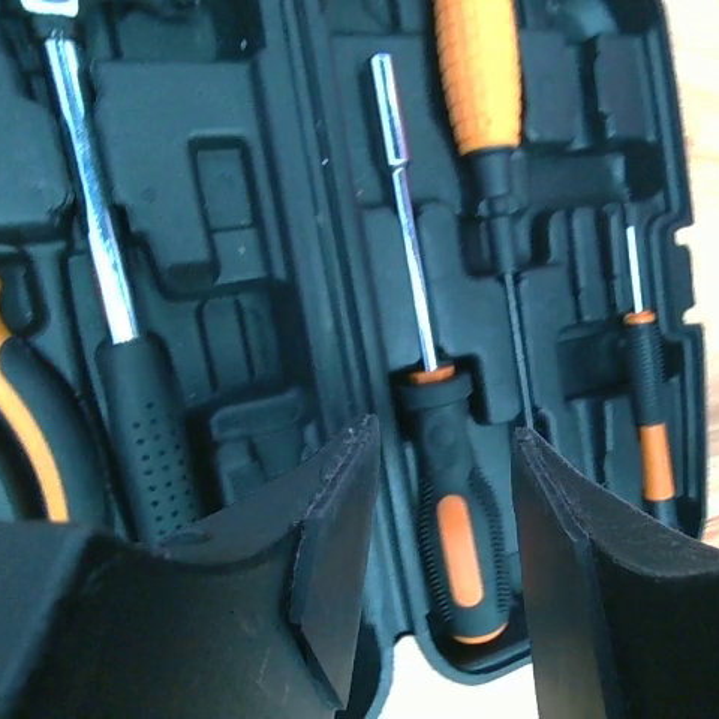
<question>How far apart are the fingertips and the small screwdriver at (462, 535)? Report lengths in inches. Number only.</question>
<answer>2.2</answer>
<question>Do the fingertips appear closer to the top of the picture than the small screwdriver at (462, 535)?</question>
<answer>yes</answer>
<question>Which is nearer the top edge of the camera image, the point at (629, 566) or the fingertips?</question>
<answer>the fingertips</answer>
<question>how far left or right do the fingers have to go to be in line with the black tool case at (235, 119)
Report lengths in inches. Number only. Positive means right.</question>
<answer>-2.3</answer>
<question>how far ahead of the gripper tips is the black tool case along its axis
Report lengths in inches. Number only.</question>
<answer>2.8</answer>
